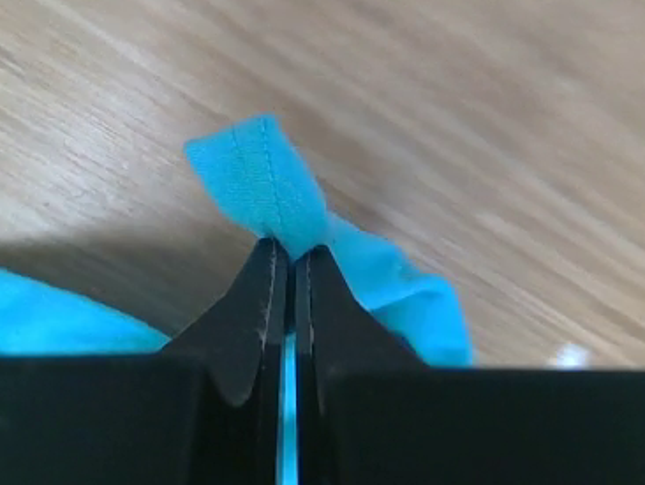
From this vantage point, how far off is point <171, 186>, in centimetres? 21.9cm.
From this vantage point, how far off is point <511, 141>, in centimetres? 23.1cm.
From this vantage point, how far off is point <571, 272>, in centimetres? 25.1cm.
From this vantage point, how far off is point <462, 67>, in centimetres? 21.9cm.
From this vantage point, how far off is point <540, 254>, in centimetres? 24.7cm.
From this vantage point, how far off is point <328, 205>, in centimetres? 22.9cm.
